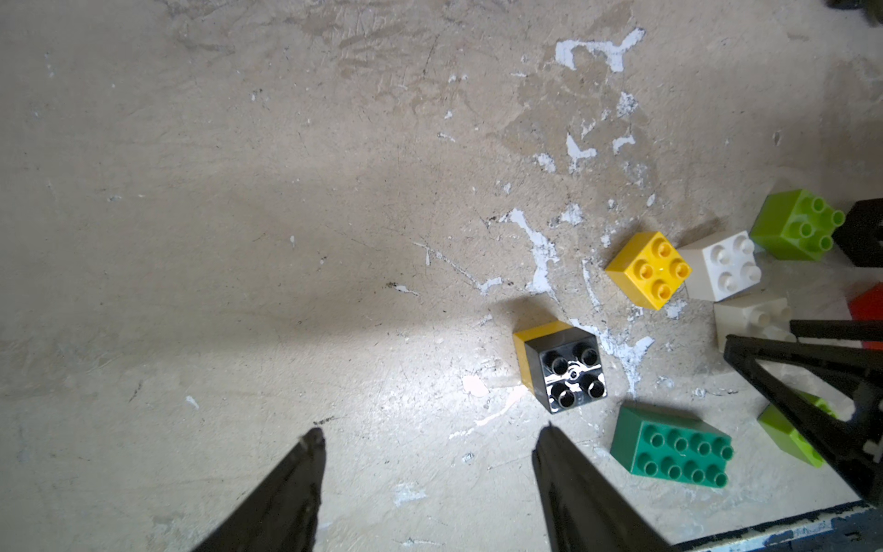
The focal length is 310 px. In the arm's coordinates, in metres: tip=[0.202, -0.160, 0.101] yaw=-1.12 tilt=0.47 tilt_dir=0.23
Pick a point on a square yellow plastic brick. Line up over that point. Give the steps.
Square yellow plastic brick: at (648, 269)
Spot straight below the gripper: (421, 357)
Error right in the image ≈ 0.132 m
Error up in the image ≈ 0.050 m
Image right, in the arm's axes = (cos(yaw), sin(yaw)) = (cos(-1.12), sin(-1.12)) = (0.436, -0.900)
Image up, in the arm's axes = (-sin(yaw), cos(yaw)) = (0.900, 0.436)
Move = error right × image right + error up × image up = 0.132 × (0.436, -0.900) + 0.050 × (0.900, 0.436) = (0.103, -0.097) m
New position = tip + move = (0.202, -0.160) + (0.103, -0.097) = (0.305, -0.257) m
Length of the move = √(0.103² + (-0.097)²) = 0.141 m
Lined up to begin with (within 0.02 m)? 0.141 ≥ 0.02, so no
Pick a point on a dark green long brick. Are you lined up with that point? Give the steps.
Dark green long brick: at (667, 447)
Spot straight below the gripper: (421, 357)
Error right in the image ≈ 0.149 m
Error up in the image ≈ -0.052 m
Image right, in the arm's axes = (cos(yaw), sin(yaw)) = (cos(-1.12), sin(-1.12)) = (0.436, -0.900)
Image up, in the arm's axes = (-sin(yaw), cos(yaw)) = (0.900, 0.436)
Move = error right × image right + error up × image up = 0.149 × (0.436, -0.900) + (-0.052) × (0.900, 0.436) = (0.018, -0.157) m
New position = tip + move = (0.202, -0.160) + (0.018, -0.157) = (0.220, -0.317) m
Length of the move = √(0.018² + (-0.157)²) = 0.158 m
Lined up (within 0.02 m)? 0.158 ≥ 0.02, so no
